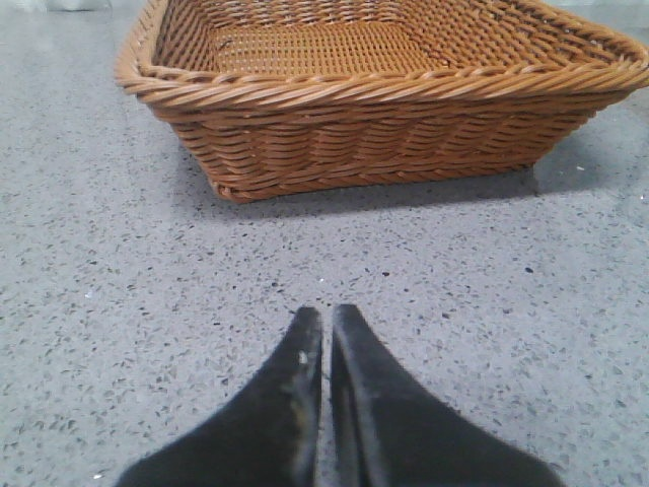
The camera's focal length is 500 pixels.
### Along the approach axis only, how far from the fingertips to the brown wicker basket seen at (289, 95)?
Something like 9.0 cm.

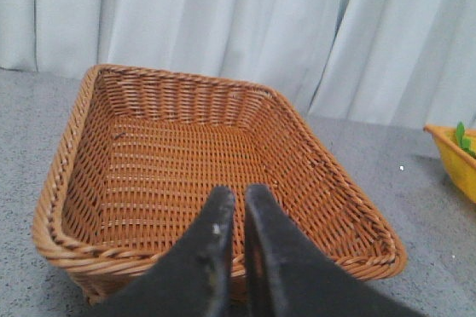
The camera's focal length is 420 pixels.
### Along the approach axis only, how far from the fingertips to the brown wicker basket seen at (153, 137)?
Something like 33.8 cm.

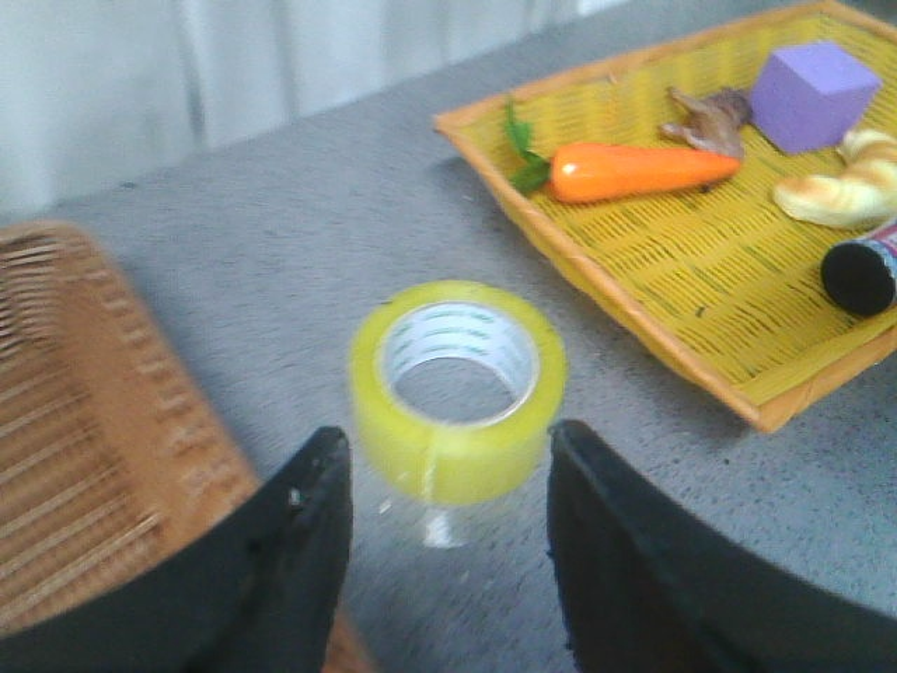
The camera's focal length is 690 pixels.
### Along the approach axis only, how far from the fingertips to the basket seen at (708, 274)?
Something like 33.8 cm.

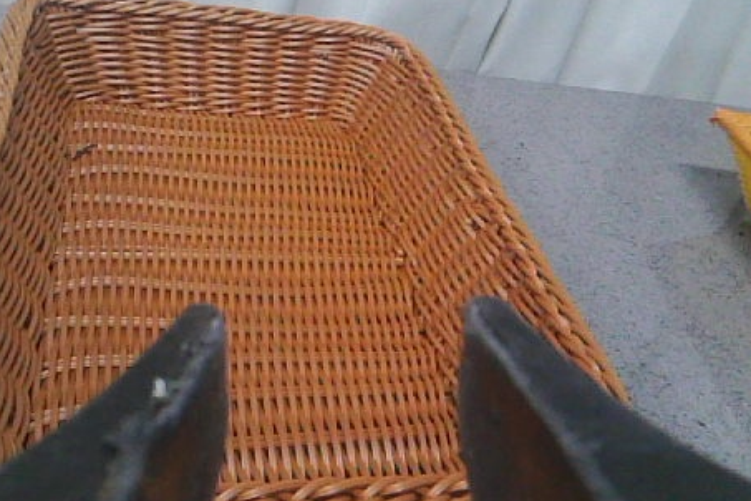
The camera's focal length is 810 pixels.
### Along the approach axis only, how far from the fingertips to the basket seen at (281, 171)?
Something like 33.8 cm.

